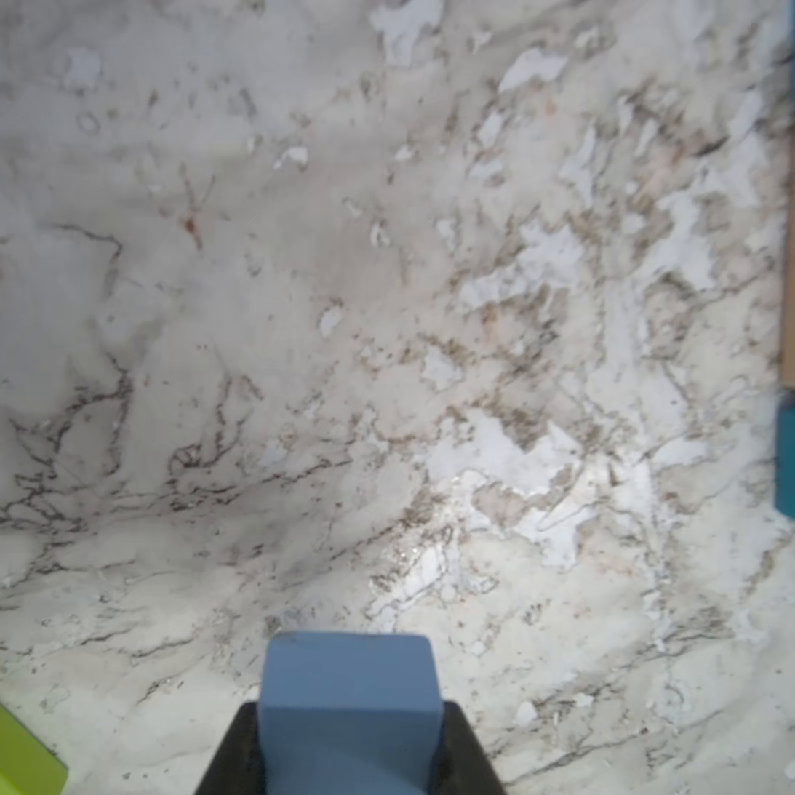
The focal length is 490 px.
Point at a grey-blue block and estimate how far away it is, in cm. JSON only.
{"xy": [348, 698], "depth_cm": 7.4}
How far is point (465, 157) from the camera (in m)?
0.110
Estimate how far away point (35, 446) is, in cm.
12.1
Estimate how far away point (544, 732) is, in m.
0.158
